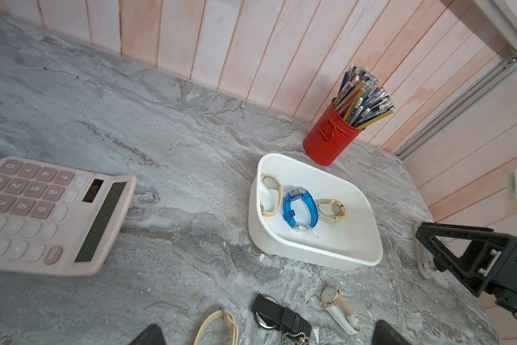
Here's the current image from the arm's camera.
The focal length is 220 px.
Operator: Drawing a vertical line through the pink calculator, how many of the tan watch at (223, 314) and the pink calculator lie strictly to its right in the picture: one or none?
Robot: one
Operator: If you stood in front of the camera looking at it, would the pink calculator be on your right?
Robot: yes
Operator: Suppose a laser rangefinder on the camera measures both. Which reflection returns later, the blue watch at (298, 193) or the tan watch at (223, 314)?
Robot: the blue watch
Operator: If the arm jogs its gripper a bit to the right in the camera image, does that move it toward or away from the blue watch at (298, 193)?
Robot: toward
